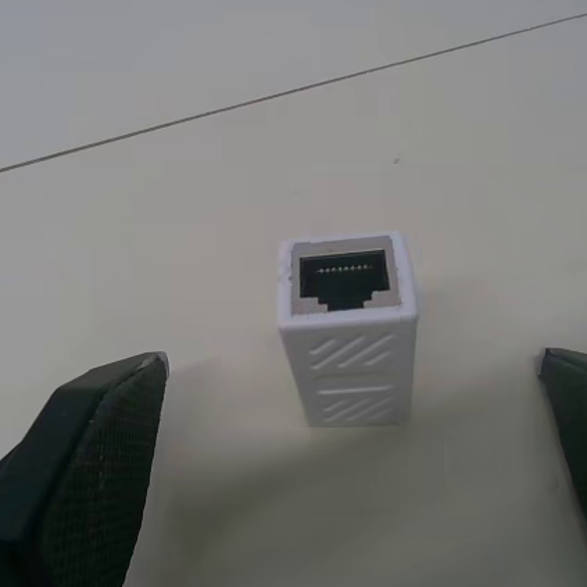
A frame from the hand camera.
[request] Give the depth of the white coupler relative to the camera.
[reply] 8.4 centimeters
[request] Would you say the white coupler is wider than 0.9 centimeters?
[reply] yep
